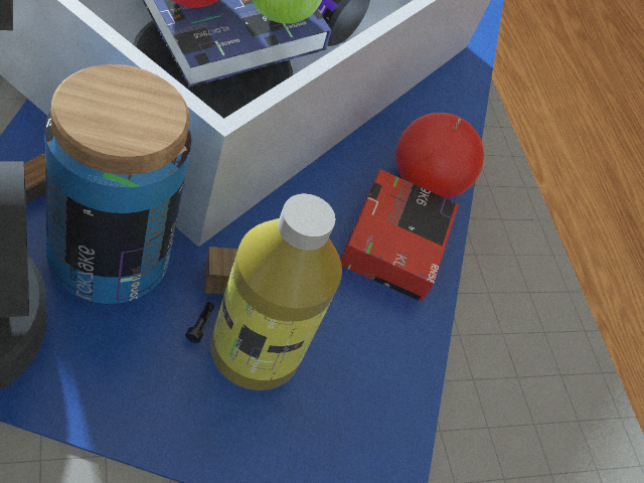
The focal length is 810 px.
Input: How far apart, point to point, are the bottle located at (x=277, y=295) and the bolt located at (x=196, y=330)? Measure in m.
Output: 0.109 m
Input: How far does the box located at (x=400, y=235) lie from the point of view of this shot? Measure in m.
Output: 0.624 m
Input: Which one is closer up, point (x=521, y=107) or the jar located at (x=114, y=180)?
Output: The jar located at (x=114, y=180)
